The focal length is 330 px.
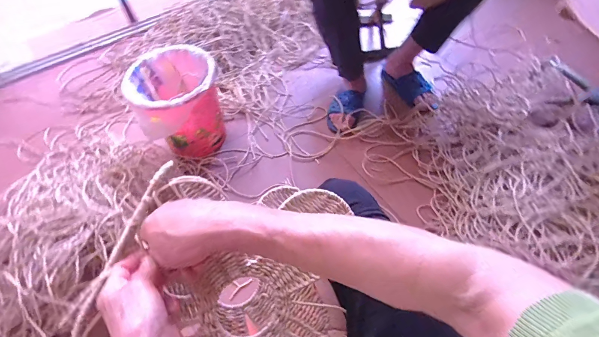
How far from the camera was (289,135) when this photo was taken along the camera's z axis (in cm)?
106.4

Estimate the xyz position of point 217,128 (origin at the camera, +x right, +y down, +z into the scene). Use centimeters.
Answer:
(-25.3, -12.3, 102.2)

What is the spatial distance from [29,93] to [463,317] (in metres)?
1.596

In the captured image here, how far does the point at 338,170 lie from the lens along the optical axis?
1003 millimetres

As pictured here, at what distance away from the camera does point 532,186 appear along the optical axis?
802 millimetres

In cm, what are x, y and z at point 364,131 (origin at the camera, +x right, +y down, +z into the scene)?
(20.3, -11.5, 103.6)

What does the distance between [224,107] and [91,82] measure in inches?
22.38

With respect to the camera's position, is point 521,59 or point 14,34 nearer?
point 521,59

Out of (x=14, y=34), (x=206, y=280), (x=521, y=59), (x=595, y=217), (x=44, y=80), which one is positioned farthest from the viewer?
(x=14, y=34)

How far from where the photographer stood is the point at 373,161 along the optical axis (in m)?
1.000

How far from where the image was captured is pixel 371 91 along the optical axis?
1.193 metres

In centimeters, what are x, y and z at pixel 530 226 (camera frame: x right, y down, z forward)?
(52.9, 13.3, 75.8)

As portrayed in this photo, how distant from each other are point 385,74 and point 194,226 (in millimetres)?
1037

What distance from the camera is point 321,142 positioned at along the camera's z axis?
1067mm

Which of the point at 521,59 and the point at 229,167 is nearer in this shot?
the point at 229,167

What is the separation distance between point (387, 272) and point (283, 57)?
111.3cm

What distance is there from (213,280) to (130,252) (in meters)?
0.100

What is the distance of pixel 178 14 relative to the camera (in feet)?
4.352

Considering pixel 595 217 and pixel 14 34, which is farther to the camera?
pixel 14 34

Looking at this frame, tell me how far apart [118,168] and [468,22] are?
3.927 ft

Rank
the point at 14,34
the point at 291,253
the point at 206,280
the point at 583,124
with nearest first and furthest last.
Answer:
the point at 291,253 → the point at 206,280 → the point at 583,124 → the point at 14,34

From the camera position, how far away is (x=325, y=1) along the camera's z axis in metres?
0.883

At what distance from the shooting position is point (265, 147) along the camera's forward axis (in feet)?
3.464
